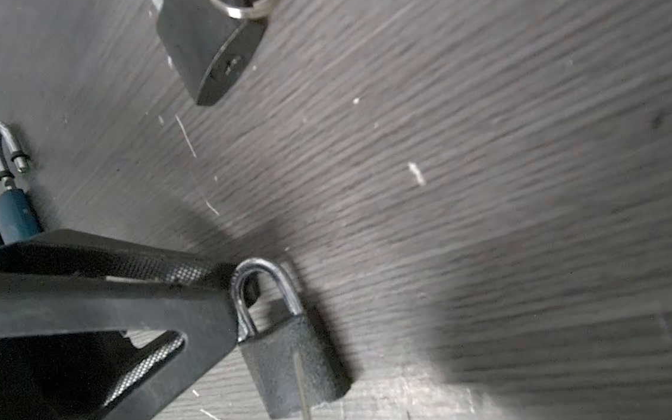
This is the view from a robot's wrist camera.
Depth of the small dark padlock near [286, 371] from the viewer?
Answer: It's 12.2 centimetres away.
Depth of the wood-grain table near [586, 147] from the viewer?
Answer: It's 8.1 centimetres away.
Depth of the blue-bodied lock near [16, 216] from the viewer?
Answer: It's 24.7 centimetres away.
